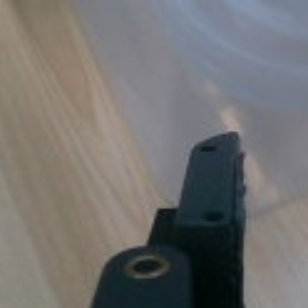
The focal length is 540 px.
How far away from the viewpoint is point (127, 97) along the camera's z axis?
0.750 feet

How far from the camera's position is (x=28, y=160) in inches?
8.71

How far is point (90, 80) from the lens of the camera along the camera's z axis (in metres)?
0.242

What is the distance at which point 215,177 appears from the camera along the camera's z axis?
89 mm

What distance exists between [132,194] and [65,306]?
0.048 metres

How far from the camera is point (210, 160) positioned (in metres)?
0.095

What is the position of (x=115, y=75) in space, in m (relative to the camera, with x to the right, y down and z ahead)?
(-0.015, -0.033, 0.235)

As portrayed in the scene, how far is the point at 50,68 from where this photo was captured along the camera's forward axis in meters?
0.243

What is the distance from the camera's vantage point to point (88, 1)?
24.2 centimetres

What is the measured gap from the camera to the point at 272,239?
213 millimetres

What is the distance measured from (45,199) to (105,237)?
0.027 metres

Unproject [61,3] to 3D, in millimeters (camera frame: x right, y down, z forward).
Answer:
(-42, -70, 261)

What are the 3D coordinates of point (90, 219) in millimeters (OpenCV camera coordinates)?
(-22, 25, 211)

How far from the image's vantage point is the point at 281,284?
20.4 cm

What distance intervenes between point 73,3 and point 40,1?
15mm
